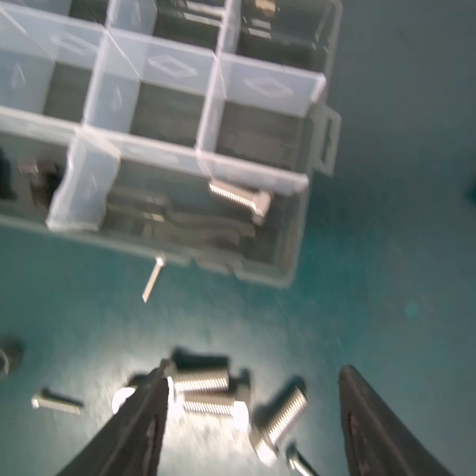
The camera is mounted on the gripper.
1. Which direction should a lid resting on the hex bolt at pixel 265,435 be shifted in the image to cover the thin screw at pixel 146,296 instead, left or right?
left
2. To make the thin screw at pixel 146,296's bounding box enclose the hex bolt at pixel 265,435 as well, do you extend it on the right or left side?
right
